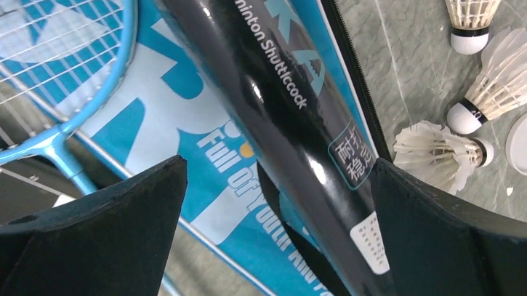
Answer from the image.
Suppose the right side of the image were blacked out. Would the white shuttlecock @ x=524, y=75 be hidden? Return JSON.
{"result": "yes"}
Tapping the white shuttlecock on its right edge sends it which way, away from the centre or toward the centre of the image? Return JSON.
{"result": "toward the centre"}
